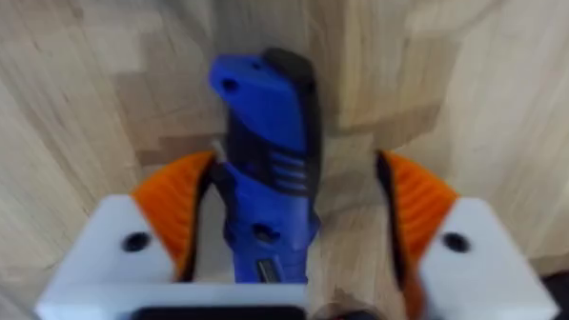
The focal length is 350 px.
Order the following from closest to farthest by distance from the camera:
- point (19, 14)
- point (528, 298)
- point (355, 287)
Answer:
point (528, 298)
point (19, 14)
point (355, 287)

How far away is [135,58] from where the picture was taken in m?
0.158

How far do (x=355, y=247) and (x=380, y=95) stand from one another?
0.133m

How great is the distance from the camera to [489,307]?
0.101 m

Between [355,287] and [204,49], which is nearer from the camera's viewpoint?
[204,49]

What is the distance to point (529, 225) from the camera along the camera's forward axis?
0.283m

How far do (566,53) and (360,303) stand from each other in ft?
0.836

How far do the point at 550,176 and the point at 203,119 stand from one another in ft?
0.806

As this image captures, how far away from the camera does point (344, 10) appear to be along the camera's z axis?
0.155m

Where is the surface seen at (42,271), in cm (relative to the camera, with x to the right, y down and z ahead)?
(-16.5, 7.7, 24.3)

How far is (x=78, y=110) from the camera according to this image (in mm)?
171

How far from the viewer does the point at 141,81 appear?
0.165m

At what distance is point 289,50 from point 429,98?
3.35 inches

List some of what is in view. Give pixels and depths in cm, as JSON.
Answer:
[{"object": "screwdriver", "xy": [268, 150], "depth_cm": 14.7}]

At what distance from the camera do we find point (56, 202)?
0.676 feet

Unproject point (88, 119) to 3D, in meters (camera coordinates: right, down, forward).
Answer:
(-0.097, -0.020, 0.174)

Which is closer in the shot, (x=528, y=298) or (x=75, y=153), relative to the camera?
(x=528, y=298)

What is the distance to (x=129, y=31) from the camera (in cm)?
15.1
